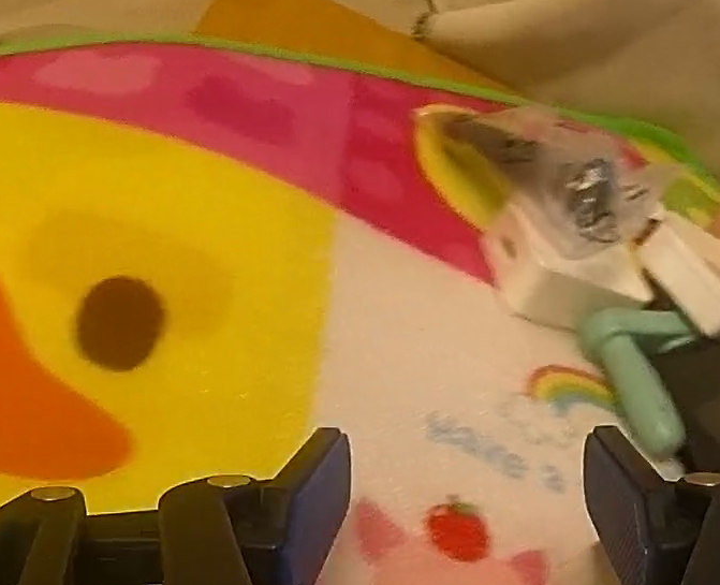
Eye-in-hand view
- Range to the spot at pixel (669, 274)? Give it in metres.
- Depth: 0.292 metres.
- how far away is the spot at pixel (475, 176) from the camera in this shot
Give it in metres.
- The depth is 0.353 metres.
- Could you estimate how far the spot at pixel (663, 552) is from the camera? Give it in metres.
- That's 0.093 metres.
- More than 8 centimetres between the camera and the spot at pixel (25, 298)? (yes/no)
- Yes
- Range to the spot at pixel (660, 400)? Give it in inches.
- I'd estimate 10.2 inches.
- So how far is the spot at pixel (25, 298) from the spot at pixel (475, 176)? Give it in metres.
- Somewhere around 0.217 metres.
